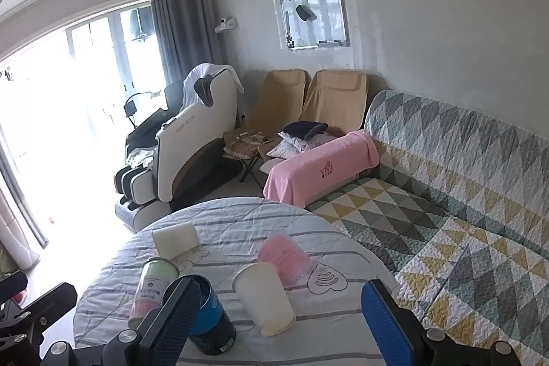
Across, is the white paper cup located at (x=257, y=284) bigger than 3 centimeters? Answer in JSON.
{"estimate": true}
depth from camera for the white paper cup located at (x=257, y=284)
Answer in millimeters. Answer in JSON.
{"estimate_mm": 351}
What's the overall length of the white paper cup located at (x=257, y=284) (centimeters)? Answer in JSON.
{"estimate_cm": 10.4}
